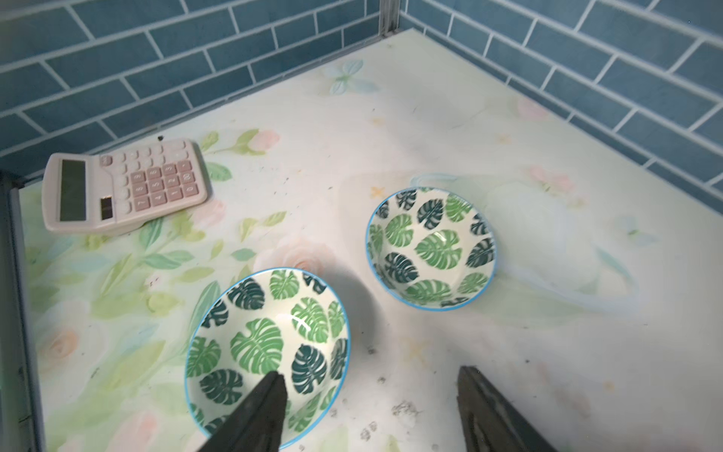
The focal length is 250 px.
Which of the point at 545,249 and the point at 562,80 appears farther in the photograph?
the point at 562,80

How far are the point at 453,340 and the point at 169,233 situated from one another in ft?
1.116

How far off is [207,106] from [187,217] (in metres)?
0.267

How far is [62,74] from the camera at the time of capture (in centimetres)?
34.2

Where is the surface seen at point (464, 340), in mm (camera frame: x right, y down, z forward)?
(102, 101, 252)

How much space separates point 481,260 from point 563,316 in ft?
0.360

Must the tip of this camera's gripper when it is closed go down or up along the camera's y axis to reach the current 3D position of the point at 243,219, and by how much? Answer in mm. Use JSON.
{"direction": "up", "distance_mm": 65}

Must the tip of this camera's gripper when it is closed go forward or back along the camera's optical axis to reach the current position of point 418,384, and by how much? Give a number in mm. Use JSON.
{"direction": "forward", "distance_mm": 138}

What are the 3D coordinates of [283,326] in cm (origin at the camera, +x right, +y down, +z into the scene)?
(-7.7, 8.8, 25.0)

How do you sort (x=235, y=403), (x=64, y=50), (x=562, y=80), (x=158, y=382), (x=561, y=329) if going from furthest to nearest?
1. (x=562, y=80)
2. (x=64, y=50)
3. (x=561, y=329)
4. (x=158, y=382)
5. (x=235, y=403)

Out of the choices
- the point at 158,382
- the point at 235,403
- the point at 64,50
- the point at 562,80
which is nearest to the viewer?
the point at 235,403

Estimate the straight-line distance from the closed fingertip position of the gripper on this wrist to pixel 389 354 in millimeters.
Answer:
164

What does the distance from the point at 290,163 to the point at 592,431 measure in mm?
416

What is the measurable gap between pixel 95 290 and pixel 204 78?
1.159ft

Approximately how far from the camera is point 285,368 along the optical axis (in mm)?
235

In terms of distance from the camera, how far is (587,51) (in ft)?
1.278

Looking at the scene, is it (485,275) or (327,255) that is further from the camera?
(327,255)

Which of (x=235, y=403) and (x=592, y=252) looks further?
(x=592, y=252)

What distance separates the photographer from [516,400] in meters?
0.228

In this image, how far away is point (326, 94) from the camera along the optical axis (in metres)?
0.437

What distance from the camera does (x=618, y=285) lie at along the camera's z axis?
0.282 meters

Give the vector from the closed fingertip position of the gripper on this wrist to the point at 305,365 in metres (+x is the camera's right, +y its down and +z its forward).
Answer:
(-0.052, 0.065, 0.139)

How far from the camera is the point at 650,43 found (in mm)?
336

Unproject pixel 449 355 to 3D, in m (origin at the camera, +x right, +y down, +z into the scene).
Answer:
(0.085, 0.111, 0.245)

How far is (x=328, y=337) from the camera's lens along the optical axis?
0.234 meters

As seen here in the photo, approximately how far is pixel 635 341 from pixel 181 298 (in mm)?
468

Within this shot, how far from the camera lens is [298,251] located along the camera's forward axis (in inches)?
11.59
